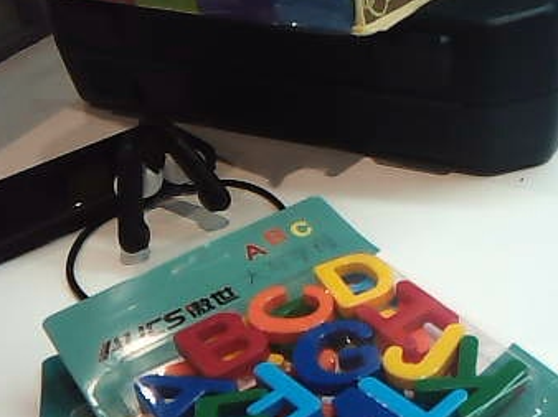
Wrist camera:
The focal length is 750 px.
- nearer to lens (point (405, 327) / point (159, 241)): Point (405, 327)
- closer to viewer point (30, 332) vs point (281, 147): Point (30, 332)
- point (530, 177) camera distance: 0.407 m
- camera-to-point (446, 318) distance: 0.257 m
- camera depth of point (218, 165): 0.480 m
- line length point (159, 241) to point (281, 147): 0.116 m
